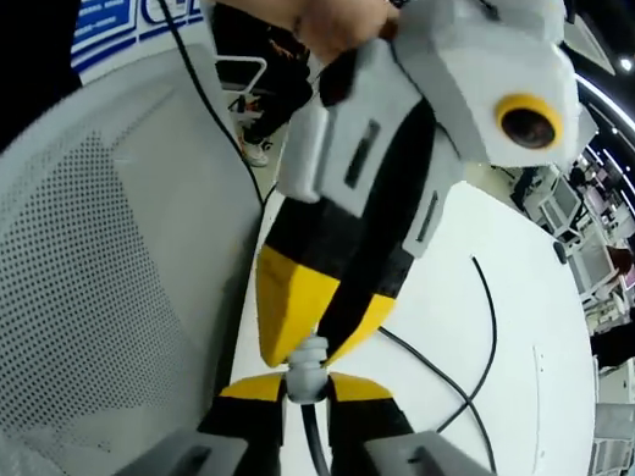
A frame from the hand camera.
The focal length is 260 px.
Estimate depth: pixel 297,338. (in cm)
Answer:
9 centimetres
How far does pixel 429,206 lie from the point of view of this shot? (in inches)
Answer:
5 inches
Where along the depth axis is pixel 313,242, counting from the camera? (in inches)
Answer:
3 inches
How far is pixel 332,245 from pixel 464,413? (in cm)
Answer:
35 centimetres
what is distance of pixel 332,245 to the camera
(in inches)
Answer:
3 inches
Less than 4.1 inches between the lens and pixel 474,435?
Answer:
No
